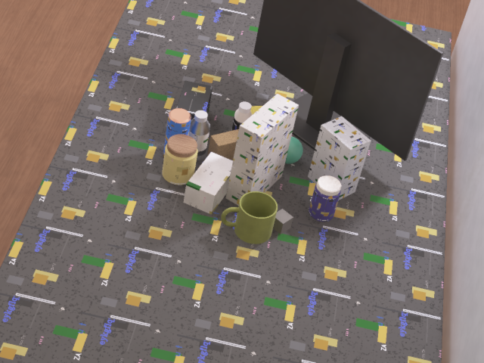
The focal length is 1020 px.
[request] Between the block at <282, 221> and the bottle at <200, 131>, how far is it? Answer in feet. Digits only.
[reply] 1.0
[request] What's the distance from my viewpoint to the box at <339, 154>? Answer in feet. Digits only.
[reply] 7.7
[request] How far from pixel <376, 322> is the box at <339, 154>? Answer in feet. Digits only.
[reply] 1.3
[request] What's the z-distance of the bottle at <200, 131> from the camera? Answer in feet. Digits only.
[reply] 8.0
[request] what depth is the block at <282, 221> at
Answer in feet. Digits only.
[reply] 7.6
